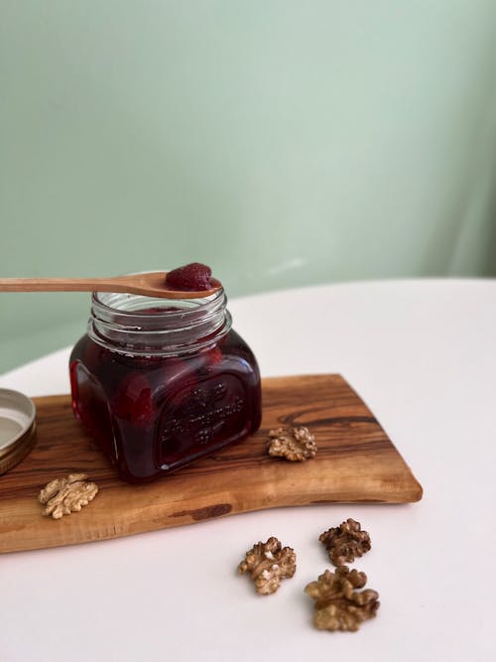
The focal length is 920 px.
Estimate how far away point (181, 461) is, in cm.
50.3
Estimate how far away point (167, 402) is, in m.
0.483
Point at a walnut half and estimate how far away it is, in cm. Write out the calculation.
Position in the image: (342, 599)
Edge pixels: (305, 592), (378, 604)
Size in the image = √((378 - 305)² + (604 - 592)²) = 74 px
Actual size ≈ 3.5 cm
Distance = focal length · actual size / size in the image = 920 · 3.5 / 74 = 43.5 cm
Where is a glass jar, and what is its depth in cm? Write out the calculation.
Position in the image: (163, 382)
Edge pixels: (71, 356), (260, 408)
Size in the image = √((260 - 71)² + (408 - 356)²) = 196 px
Actual size ≈ 10.6 cm
Distance = focal length · actual size / size in the image = 920 · 10.6 / 196 = 49.8 cm
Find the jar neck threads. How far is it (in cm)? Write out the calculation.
Position in the image: (158, 324)
Edge pixels: (88, 324), (230, 323)
Size in the image = √((230 - 88)² + (324 - 323)²) = 142 px
Actual size ≈ 7.7 cm
Distance = focal length · actual size / size in the image = 920 · 7.7 / 142 = 49.9 cm
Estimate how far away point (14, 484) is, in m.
0.498
